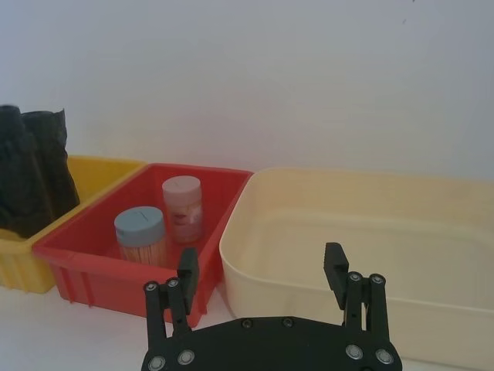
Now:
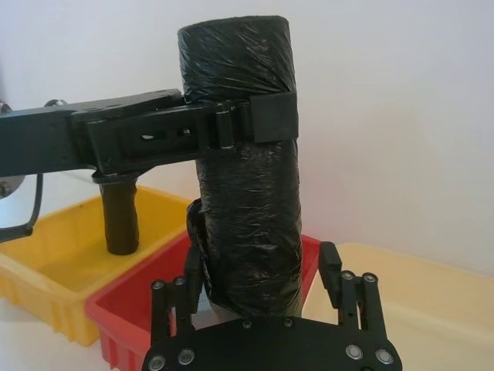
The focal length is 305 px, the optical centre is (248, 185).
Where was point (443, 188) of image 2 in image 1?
[343, 106]
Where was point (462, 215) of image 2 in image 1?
[361, 126]
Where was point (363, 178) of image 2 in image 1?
[279, 109]
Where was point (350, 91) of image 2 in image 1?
[253, 29]
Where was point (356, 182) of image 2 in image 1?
[273, 113]
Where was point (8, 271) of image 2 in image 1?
out of view
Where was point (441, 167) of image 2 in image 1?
[338, 87]
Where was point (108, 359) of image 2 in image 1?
[68, 296]
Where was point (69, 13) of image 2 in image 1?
out of view
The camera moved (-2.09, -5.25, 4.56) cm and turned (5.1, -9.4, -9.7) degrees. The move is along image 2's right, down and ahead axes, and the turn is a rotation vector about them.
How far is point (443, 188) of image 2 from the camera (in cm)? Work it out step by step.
Same point in image 1: (343, 106)
Lens distortion: small
Without the rotation = (343, 106) rotated by (-5.1, 9.4, 9.7) degrees = (410, 152)
Parallax in y = 152 - 188 = -36 px
Pixels from centre = 152 - 185 = -33 px
Depth = (focal length × move down - pixels from centre × move ahead) / parallax = (305 × (-5.25) - (-33) × 4.56) / (-36) = (-1601.25 - (-150.48)) / (-36) = -1450.77 / (-36) = 40.3 cm
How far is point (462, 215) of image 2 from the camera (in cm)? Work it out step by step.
Same point in image 1: (361, 126)
Lens distortion: small
Without the rotation = (361, 126) rotated by (-5.1, 9.4, 9.7) degrees = (427, 176)
Parallax in y = 176 - 215 = -39 px
Pixels from centre = 176 - 185 = -9 px
Depth = (focal length × move down - pixels from centre × move ahead) / parallax = (305 × (-5.25) - (-9) × 4.56) / (-39) = (-1601.25 - (-41.04)) / (-39) = -1560.21 / (-39) = 40.0 cm
